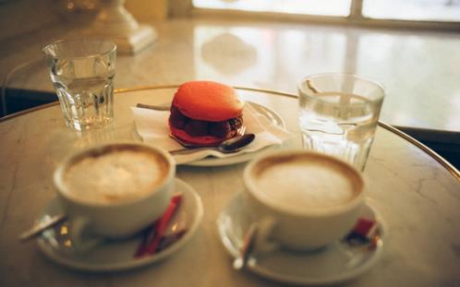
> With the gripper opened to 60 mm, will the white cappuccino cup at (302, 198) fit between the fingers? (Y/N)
N
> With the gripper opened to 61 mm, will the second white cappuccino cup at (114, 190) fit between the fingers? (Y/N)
N
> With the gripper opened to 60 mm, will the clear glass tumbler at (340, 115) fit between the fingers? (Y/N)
N
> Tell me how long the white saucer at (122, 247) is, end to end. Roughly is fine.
About 124 mm
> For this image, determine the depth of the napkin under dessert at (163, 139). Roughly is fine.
About 747 mm
